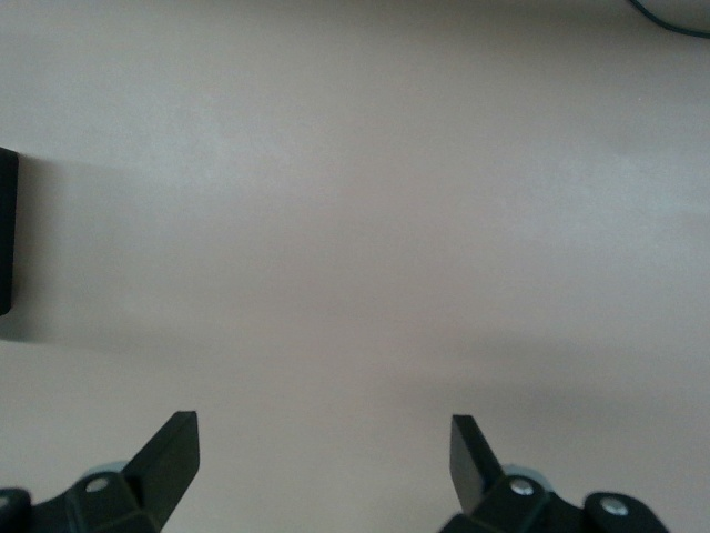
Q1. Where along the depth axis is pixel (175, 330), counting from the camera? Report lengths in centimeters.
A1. About 58.8 cm.

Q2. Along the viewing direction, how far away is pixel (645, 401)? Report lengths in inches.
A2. About 23.3 in.

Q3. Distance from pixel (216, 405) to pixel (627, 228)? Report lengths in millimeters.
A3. About 610 mm.

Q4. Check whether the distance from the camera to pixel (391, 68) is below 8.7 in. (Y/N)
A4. N.

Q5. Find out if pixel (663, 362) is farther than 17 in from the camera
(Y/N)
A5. Y.

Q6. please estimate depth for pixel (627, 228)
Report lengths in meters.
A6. About 0.570 m.

